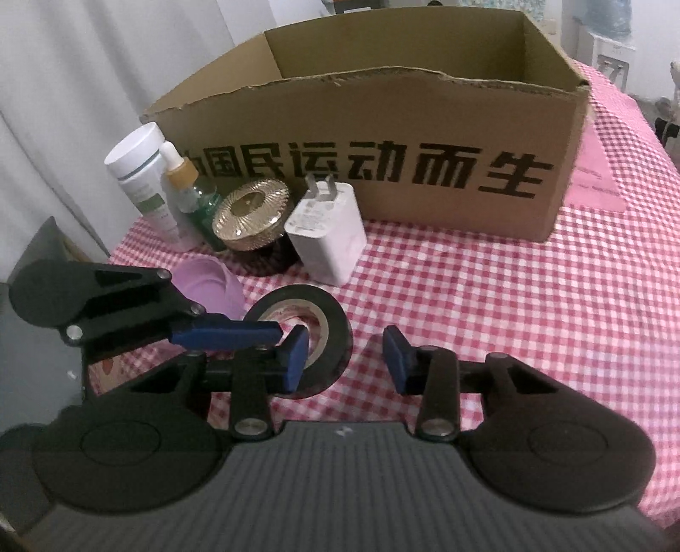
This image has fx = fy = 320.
Q1. At what distance from the camera does the cardboard box at (382, 126) appear, in cm?
A1. Approximately 15.2 cm.

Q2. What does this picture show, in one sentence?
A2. A gripper is held over a checked tablecloth with small household items and an open cardboard box on it.

Q3. Let me know the depth of the black tape roll at (336, 339). I need it in cm.
A3. I'd say 15.9 cm.

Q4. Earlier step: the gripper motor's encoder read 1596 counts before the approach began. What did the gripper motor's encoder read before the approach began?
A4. 1596 counts

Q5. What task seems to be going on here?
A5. Probably picking up a tabletop item

Q6. dist the white tube at (140, 169) to the white charger at (327, 238), in cm?
A6. Around 14.9 cm, point to point.

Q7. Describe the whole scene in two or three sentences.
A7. A dark gripper reaches over a table covered with a checked cloth, towards a roll of black tape. Around the tape are a white plug-in charger, a jar with a gold lid, a purple round item and two bottles. An open cardboard box with Chinese characters on its side stands behind them.

